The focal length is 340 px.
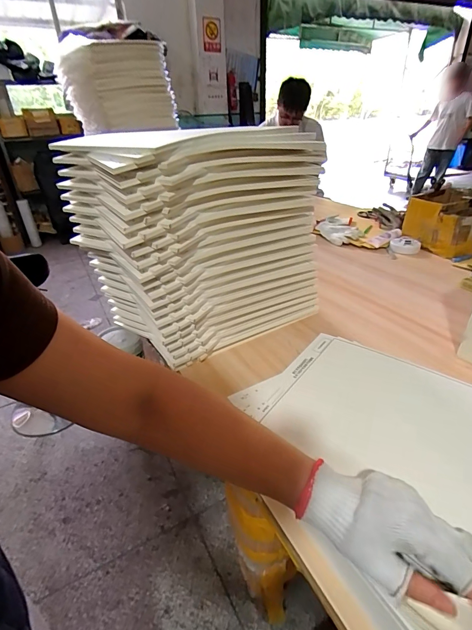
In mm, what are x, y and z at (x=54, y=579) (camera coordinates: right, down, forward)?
(-575, 838, 1086)

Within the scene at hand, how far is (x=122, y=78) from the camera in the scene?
61.81 inches

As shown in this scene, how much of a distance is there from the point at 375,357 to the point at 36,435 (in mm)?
1621

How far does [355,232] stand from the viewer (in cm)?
126.9

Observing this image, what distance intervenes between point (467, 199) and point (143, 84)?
1.502 metres

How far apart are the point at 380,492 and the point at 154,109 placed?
192.5 cm

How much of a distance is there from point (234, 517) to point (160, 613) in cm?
57.9

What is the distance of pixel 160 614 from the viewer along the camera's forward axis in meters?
1.004

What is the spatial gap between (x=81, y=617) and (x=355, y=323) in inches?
45.47

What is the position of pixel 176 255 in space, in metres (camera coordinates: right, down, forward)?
(-0.094, -0.094, 0.539)

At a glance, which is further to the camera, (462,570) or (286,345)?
(286,345)

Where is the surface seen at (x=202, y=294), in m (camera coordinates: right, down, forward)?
(-0.060, -0.037, 0.616)

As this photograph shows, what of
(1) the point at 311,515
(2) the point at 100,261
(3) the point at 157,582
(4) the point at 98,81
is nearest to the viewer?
(1) the point at 311,515

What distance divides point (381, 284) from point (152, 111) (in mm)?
1461

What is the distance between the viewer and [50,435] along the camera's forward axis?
5.192 ft

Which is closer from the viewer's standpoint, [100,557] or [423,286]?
[423,286]

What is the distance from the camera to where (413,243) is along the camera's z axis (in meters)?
1.151

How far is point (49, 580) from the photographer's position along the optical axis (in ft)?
3.555

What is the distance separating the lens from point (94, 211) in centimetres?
58.4

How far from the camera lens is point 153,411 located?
338 mm

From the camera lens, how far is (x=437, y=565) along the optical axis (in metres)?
0.258

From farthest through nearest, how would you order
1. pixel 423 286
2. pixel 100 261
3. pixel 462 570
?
pixel 423 286 > pixel 100 261 > pixel 462 570

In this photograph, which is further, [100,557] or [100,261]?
[100,557]
